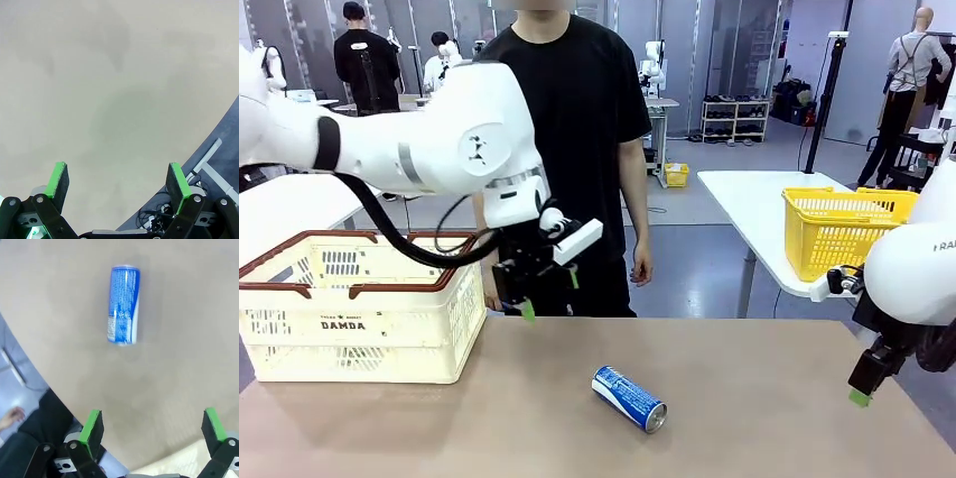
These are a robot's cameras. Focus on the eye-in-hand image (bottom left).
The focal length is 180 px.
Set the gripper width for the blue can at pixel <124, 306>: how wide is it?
About 2.0 inches
